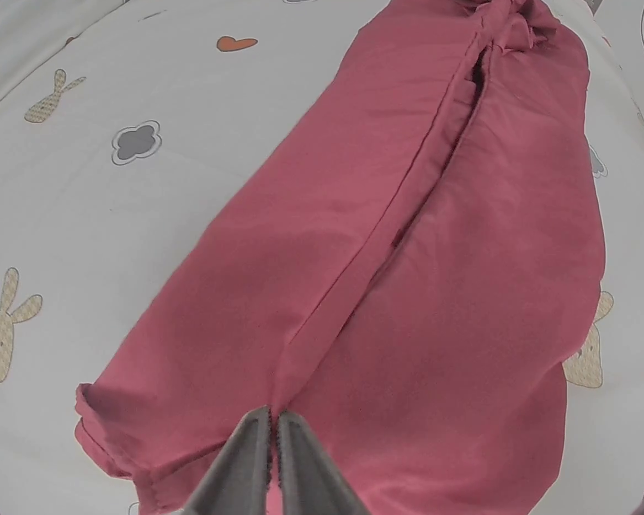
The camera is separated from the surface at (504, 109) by 20 centimeters.
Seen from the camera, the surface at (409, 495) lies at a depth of 11 centimeters.
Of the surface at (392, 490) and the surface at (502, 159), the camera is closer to the surface at (392, 490).
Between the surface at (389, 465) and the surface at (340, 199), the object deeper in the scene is the surface at (340, 199).
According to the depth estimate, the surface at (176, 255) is 16 centimeters from the camera.
